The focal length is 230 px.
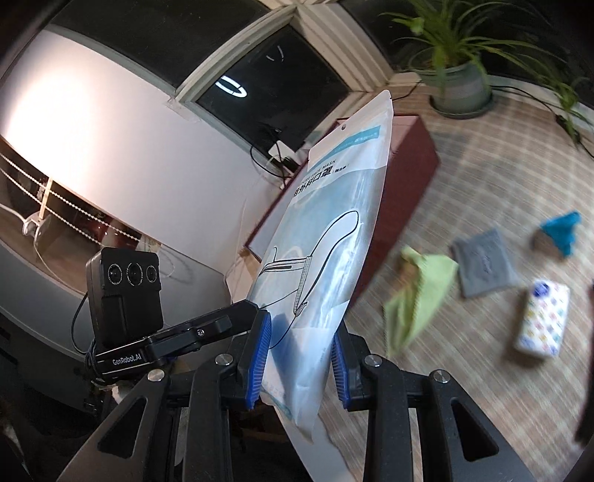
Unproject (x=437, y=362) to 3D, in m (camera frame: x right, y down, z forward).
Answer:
(0.154, 0.116, 0.200)

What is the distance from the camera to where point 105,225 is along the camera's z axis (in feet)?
1.486

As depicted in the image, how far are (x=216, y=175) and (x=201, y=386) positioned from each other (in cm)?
51.5

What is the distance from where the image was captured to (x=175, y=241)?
523 millimetres

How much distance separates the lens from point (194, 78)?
0.354 m

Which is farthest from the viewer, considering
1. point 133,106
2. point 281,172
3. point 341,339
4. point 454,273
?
point 281,172

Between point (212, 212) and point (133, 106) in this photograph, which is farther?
point (212, 212)

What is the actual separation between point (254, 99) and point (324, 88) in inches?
8.59

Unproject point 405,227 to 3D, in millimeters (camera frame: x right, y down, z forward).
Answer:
(156, -44, 304)

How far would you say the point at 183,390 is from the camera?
6.0cm

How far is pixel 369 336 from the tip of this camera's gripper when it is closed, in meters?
0.183

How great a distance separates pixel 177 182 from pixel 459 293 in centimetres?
56.4

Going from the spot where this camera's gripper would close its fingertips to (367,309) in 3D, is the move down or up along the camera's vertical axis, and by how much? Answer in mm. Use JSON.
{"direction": "down", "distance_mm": 34}

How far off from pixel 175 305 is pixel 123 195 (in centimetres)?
35.3

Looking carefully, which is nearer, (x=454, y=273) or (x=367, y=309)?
(x=454, y=273)

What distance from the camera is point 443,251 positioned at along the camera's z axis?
0.251 metres

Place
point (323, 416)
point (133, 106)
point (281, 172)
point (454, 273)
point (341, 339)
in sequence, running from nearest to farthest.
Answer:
point (341, 339) → point (454, 273) → point (323, 416) → point (133, 106) → point (281, 172)

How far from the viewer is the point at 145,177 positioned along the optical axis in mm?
414

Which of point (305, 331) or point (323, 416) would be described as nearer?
point (305, 331)

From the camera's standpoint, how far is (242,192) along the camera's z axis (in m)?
0.539

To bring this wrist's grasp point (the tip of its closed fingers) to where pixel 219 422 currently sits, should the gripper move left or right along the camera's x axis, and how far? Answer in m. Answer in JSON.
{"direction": "left", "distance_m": 0.022}

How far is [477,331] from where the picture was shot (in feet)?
0.598

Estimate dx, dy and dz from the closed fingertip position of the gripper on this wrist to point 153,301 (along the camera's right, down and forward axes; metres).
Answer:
(-0.140, 0.006, 0.058)

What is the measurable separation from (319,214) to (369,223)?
0.095ft

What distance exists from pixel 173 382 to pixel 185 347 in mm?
65

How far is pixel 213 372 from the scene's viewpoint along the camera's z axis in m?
0.069

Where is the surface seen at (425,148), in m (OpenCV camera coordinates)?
(0.185, -0.158, 0.267)
